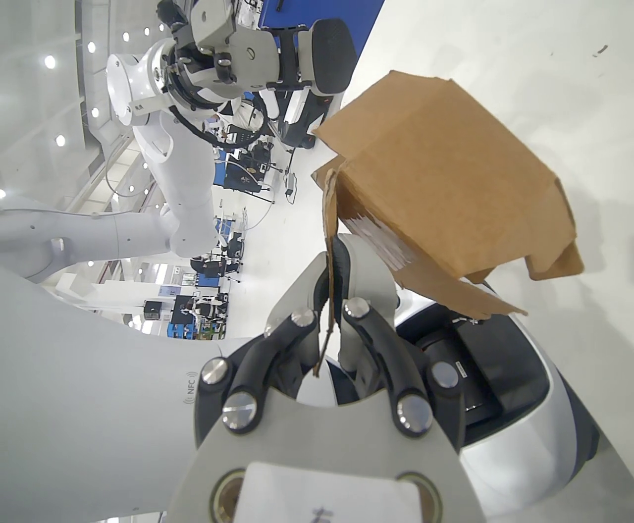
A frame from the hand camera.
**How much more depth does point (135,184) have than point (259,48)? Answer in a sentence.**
Point (135,184) is more remote from the camera than point (259,48) by 4843 millimeters.

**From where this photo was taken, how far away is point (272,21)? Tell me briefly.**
Judging by eye, point (272,21) is 1056 millimeters from the camera.

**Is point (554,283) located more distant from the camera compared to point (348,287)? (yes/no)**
yes

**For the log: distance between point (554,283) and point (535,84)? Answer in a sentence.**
A straight line from point (554,283) to point (535,84) would be 192 millimeters long.

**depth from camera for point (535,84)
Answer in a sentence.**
In this image, the depth of point (535,84) is roughly 218 millimeters.

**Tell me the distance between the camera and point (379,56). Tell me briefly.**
The z-distance from the camera to point (379,56) is 457 millimeters.

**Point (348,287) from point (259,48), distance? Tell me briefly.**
Straight-line distance, point (348,287) to point (259,48): 209 millimeters.

